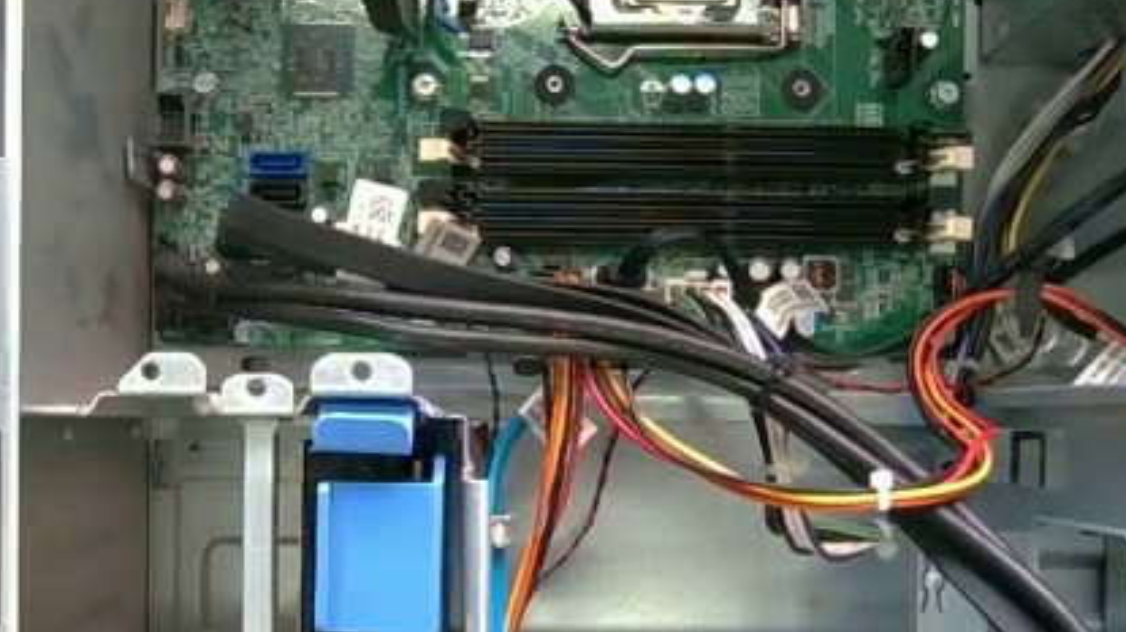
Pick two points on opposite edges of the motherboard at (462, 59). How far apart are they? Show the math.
Real size ≈ 24.5 cm
Edge pixels: (156, 59), (961, 59)
Size in pixels = 961 − 156 = 805 px
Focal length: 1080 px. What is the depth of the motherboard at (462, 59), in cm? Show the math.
Depth = focal length × real size ÷ size in pixels = 1080 × 24.5 ÷ 805 = 32.9 cm
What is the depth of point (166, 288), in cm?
31.3
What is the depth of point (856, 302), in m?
0.325
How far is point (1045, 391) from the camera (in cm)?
26.8
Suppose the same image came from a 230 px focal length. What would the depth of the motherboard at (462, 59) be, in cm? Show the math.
Depth = focal length × real size ÷ size in pixels = 230 × 24.5 ÷ 805 = 7.0 cm
